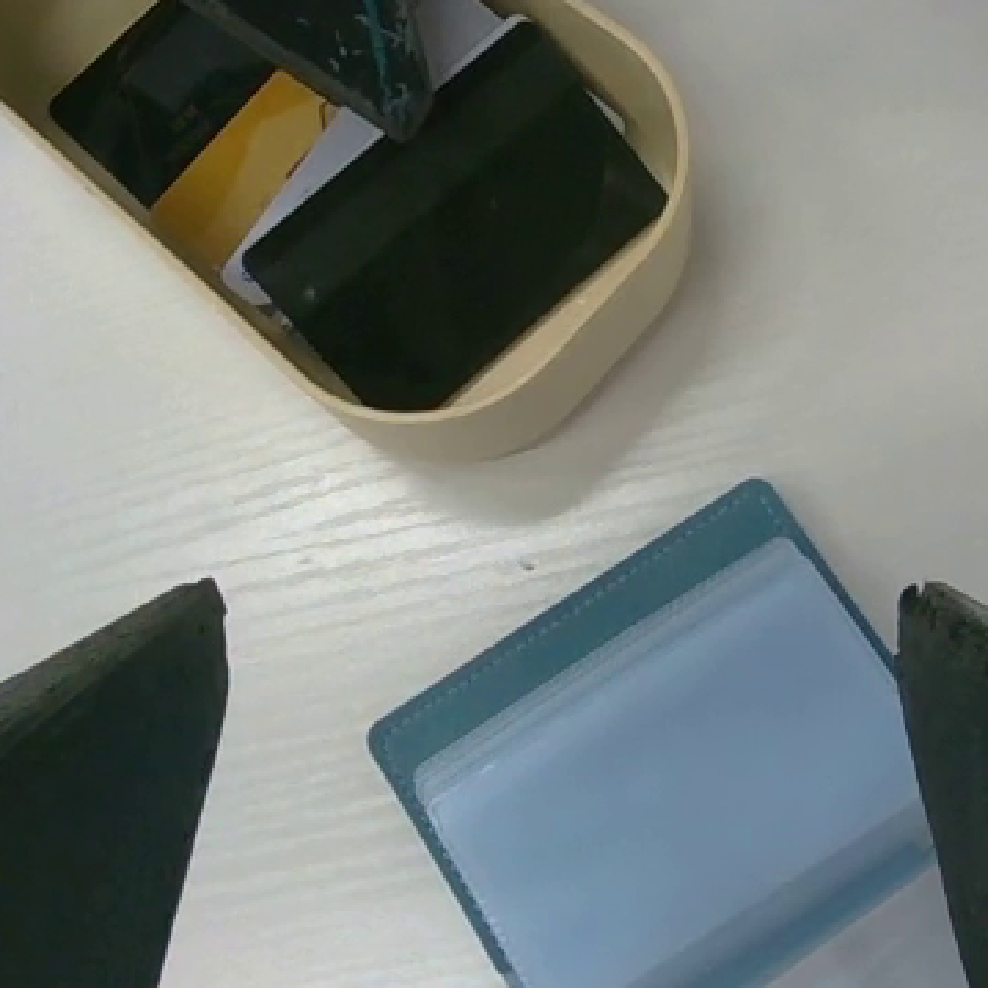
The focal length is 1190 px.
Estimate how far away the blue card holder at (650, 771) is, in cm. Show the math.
Real size ≈ 8.4 cm
Edges: (557, 608), (789, 963)
Size in the image = sqrt((789 - 557)^2 + (963 - 608)^2) = 424 px
Depth = focal length * real size / size in the image = 1190 * 8.4 / 424 = 23.6 cm
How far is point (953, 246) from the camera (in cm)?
27.4
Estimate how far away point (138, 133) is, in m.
0.30
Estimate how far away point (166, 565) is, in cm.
27.9
